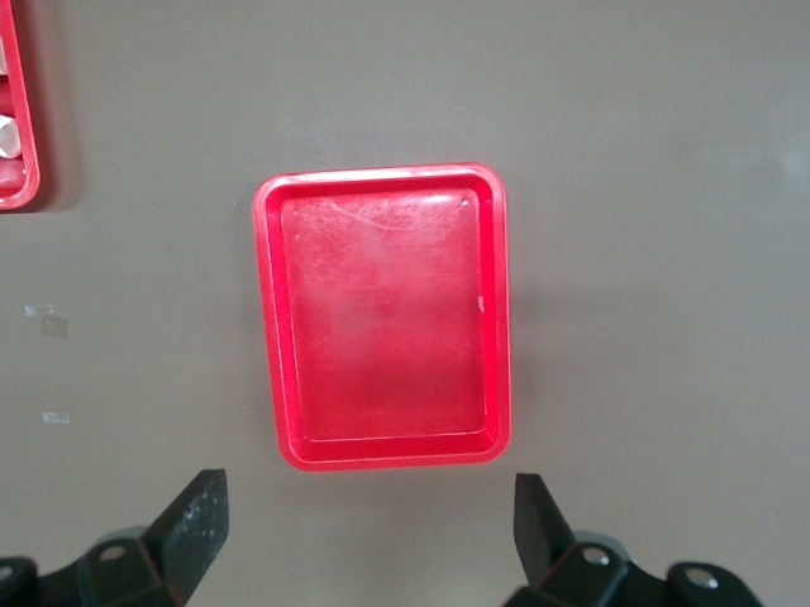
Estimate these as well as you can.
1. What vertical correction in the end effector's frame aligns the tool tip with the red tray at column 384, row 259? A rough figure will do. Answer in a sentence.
The up/down move of the end effector in its own frame that lines it up with the red tray at column 384, row 259 is 0.07 m up.
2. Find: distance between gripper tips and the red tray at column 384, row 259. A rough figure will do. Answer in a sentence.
The red tray at column 384, row 259 lies roughly 0.40 m from the fingertips.
